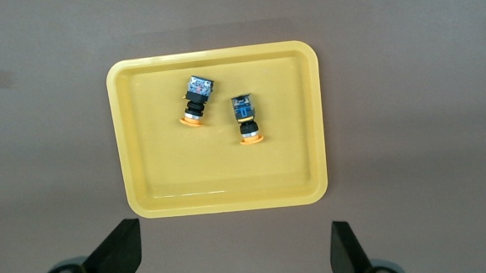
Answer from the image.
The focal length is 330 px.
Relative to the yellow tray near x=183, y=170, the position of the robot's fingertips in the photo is lower.
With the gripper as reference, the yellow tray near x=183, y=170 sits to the left.
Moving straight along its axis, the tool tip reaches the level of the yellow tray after 39 centimetres.
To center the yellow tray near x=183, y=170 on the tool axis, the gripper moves 12 centimetres left and 9 centimetres down.
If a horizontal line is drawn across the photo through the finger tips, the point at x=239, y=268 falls below it.
